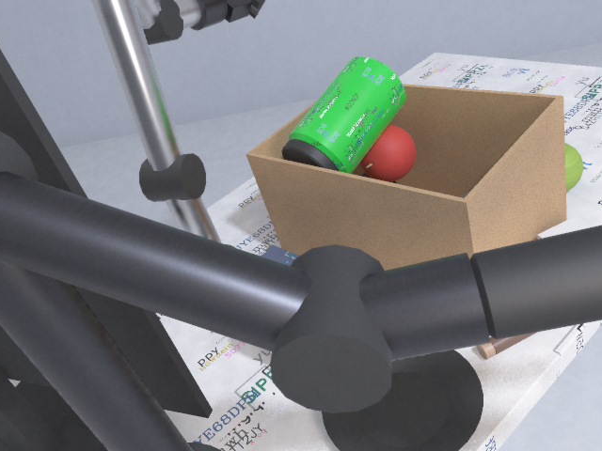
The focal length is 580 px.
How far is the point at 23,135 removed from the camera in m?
0.327

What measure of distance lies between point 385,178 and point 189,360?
329 mm

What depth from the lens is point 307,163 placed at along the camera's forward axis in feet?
2.177

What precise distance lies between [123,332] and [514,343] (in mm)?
378

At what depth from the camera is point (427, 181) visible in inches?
32.35

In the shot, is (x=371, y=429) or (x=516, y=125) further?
(x=516, y=125)

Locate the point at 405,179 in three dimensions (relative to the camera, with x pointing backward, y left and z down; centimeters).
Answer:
(-84.9, -15.2, -6.6)

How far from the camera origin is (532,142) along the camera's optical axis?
589 mm

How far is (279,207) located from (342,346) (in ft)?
1.623

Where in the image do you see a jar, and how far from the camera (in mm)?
(347, 116), 655 mm

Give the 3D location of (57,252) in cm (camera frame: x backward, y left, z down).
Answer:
(-26.6, 11.2, 1.2)

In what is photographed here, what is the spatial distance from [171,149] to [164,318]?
0.235 meters

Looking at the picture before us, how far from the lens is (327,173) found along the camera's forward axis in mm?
628

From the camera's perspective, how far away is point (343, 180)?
2.026 feet

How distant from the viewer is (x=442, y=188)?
0.810 meters

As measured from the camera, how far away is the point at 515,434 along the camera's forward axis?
1.365m

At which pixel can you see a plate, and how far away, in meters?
[416, 409], 0.559 meters

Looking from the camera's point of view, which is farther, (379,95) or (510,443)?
(510,443)

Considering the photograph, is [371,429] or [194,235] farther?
[371,429]
